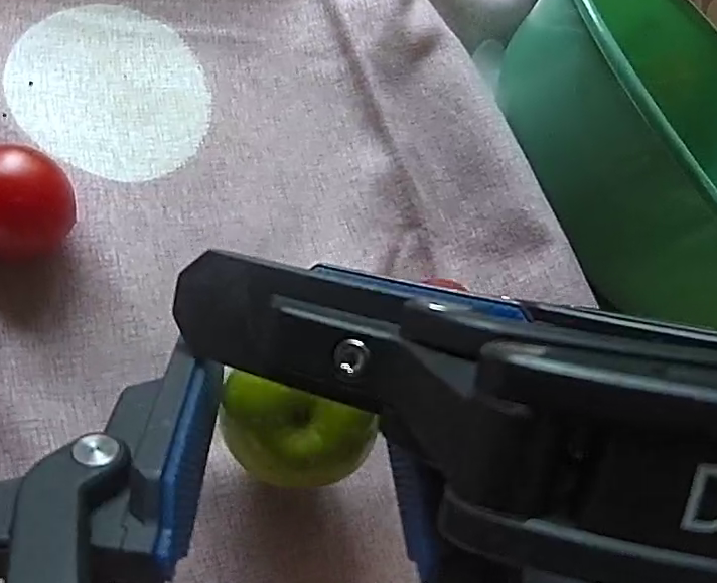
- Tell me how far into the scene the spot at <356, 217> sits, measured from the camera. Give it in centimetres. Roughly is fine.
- 20 cm
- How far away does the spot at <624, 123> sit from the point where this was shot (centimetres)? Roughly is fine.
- 19 cm
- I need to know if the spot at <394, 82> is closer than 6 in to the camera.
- no
